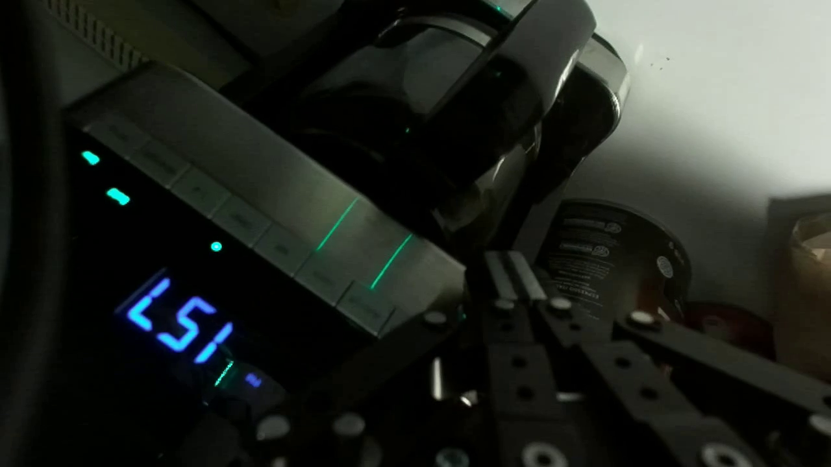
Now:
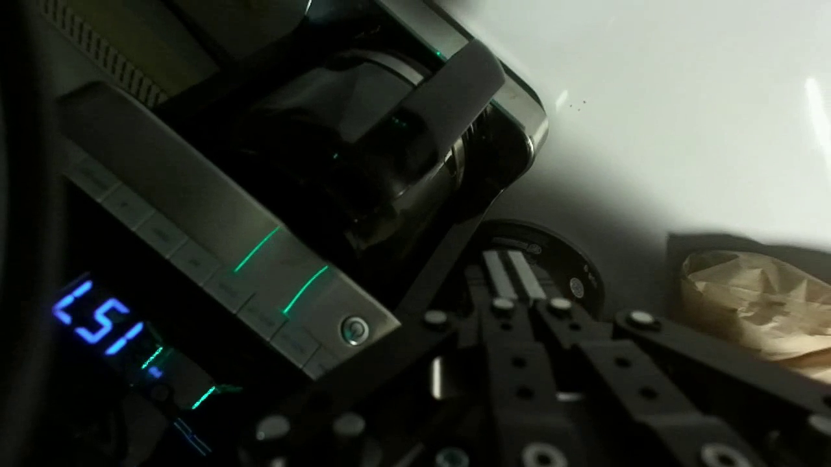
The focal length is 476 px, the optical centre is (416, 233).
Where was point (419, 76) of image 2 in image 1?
[486, 37]
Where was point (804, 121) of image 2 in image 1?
out of view
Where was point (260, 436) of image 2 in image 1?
on the gripper
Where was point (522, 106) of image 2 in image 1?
[601, 61]
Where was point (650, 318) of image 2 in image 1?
on the gripper
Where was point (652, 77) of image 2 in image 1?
[752, 17]
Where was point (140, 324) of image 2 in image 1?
[229, 325]
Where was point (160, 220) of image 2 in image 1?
[238, 205]
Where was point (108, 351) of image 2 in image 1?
[197, 359]
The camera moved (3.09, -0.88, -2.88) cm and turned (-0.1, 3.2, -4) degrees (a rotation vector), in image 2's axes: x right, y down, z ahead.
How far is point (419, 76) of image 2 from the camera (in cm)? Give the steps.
Same point in image 1: (486, 37)
Lens distortion: small
Corrected for the turn = (486, 37) rotated by (0.1, -3.2, 4) degrees = (472, 42)
Disparity in x = 472 - 419 = 53 px
Pixels from centre = 472 - 416 = 56 px
Depth = (focal length × move right - pixels from centre × move ahead) / disparity = (476 × 3.09 - 56 × (-2.88)) / 53 = (1470.84 - (-161.28)) / 53 = 1632.12 / 53 = 30.8 cm
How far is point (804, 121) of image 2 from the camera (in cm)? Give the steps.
Same point in image 1: out of view, so can't triangulate
Estimated depth ≈ 28.8 cm
